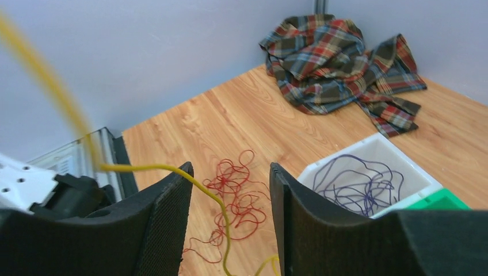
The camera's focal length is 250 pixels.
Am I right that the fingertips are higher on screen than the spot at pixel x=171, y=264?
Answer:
Yep.
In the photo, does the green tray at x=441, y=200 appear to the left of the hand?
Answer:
Nope.
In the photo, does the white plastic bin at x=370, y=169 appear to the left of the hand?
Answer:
Nope.
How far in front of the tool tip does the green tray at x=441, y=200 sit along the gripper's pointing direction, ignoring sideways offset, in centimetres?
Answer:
6.7 centimetres.
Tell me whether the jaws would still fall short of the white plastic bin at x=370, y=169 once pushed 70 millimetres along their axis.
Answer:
Yep.
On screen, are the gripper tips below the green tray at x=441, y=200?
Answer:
Nope.
